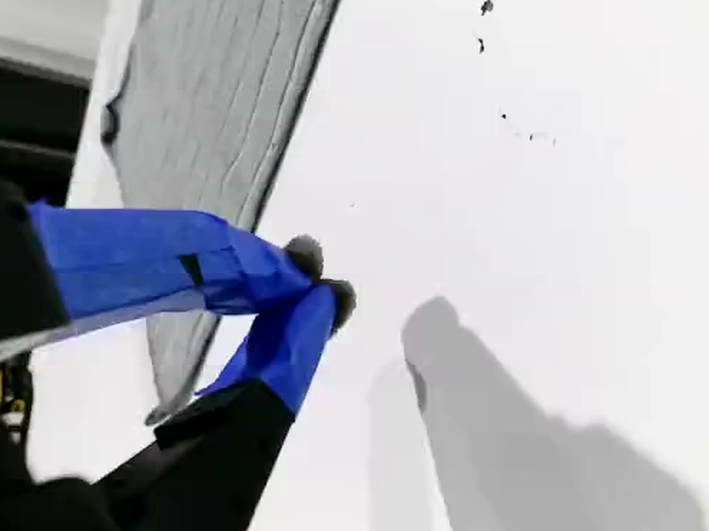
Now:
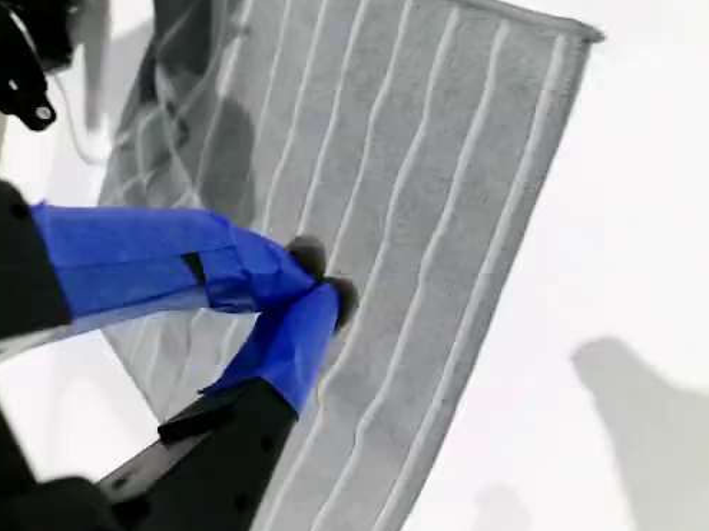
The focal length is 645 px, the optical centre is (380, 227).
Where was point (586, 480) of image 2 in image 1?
[346, 144]
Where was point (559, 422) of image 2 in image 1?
[336, 94]
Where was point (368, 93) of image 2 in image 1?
out of view
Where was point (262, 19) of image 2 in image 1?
out of view
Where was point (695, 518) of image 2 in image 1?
[410, 142]
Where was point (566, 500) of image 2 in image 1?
[332, 174]
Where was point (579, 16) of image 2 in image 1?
out of view
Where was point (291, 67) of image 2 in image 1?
out of view
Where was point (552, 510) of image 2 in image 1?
[322, 191]
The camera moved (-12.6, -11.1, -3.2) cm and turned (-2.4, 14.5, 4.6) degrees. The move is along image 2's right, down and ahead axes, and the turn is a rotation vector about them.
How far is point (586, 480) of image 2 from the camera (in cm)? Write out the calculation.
Same point in image 1: (346, 144)
Lens distortion: small
Corrected for the turn = (346, 144) rotated by (2.4, -14.5, -4.6) degrees = (168, 122)
Parallax in x = 168 - 586 = -418 px
Pixels from centre = 168 - 380 = -212 px
Depth = (focal length * move right - pixels from centre * move ahead) / parallax = (645 * (-12.6) - (-212) * (-3.2)) / (-418) = (-8127 - 678.4) / (-418) = -8805.4 / (-418) = 21.1 cm
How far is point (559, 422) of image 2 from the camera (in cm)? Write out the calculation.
Same point in image 1: (336, 94)
Lens distortion: small
Corrected for the turn = (336, 94) rotated by (2.4, -14.5, -4.6) degrees = (152, 69)
Parallax in x = 152 - 559 = -407 px
Pixels from centre = 152 - 380 = -228 px
Depth = (focal length * move right - pixels from centre * move ahead) / parallax = (645 * (-12.6) - (-228) * (-3.2)) / (-407) = (-8127 - 729.6) / (-407) = -8856.6 / (-407) = 21.8 cm
